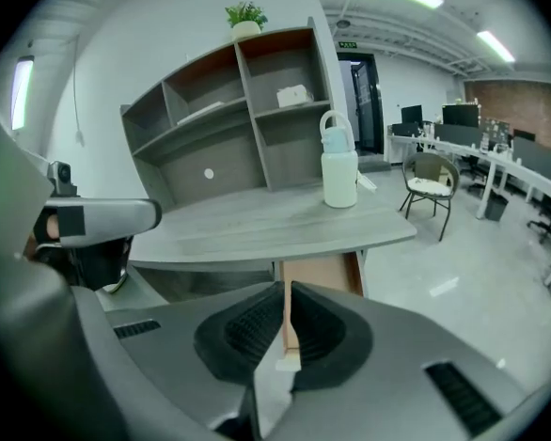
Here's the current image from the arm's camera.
Depth comparison of the spot at pixel (175, 120) and the spot at pixel (415, 233): the farther is the spot at pixel (175, 120).
Of the spot at pixel (237, 212) and the spot at pixel (333, 210), the camera is farther from the spot at pixel (237, 212).
The estimated depth of the spot at pixel (301, 92) from the camera is 0.312 m.
The actual distance between the spot at pixel (415, 233) and the spot at pixel (322, 263) is close to 0.208 m.
The estimated depth of the spot at pixel (322, 263) from the camera is 0.325 m.
